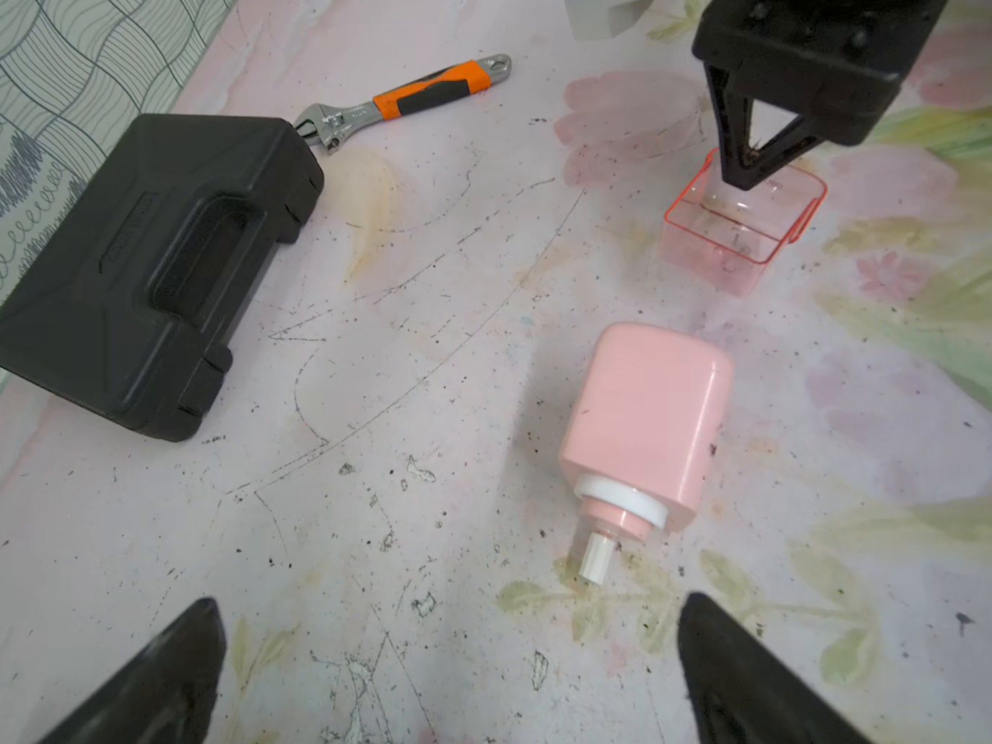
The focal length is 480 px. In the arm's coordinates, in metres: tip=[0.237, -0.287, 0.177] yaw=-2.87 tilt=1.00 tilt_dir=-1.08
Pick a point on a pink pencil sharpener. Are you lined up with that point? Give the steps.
Pink pencil sharpener: pixel (720, 247)
Spot straight below the gripper: (562, 625)
Error right in the picture ≈ 0.113 m
Error up in the picture ≈ 0.183 m
Picture right, in the arm's axes = (cos(yaw), sin(yaw)) = (cos(-2.87), sin(-2.87)) = (-0.963, -0.268)
Picture up, in the arm's axes = (-sin(yaw), cos(yaw)) = (0.268, -0.963)
Move = error right · picture right + error up · picture up = 0.113 · (-0.963, -0.268) + 0.183 · (0.268, -0.963) = (-0.060, -0.207) m
Goal = tip + move = (0.237, -0.287) + (-0.060, -0.207) = (0.177, -0.494) m
Length of the move = √((-0.060)² + (-0.207)²) = 0.216 m
Lined up (within 0.02 m)? 0.216 ≥ 0.02, so no
